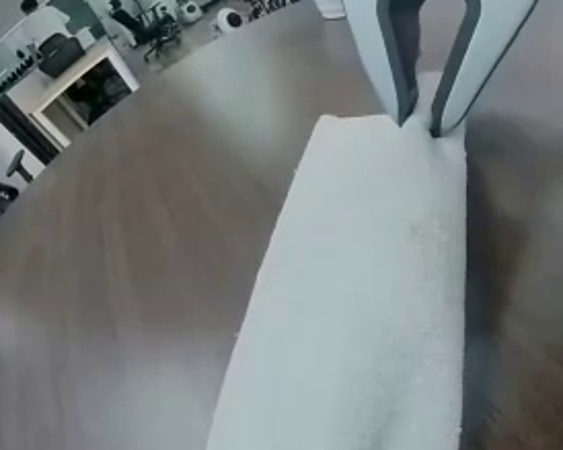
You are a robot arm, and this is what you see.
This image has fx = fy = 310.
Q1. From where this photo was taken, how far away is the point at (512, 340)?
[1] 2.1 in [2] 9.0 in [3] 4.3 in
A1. [3] 4.3 in

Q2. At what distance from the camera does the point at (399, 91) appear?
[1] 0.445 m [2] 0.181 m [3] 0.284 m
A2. [2] 0.181 m

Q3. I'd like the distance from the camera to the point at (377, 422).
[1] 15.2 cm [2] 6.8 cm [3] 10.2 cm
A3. [3] 10.2 cm

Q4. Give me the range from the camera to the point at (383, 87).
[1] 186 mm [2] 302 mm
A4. [1] 186 mm

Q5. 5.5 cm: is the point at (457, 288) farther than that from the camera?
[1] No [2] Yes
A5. [2] Yes

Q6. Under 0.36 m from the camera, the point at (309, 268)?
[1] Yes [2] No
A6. [1] Yes

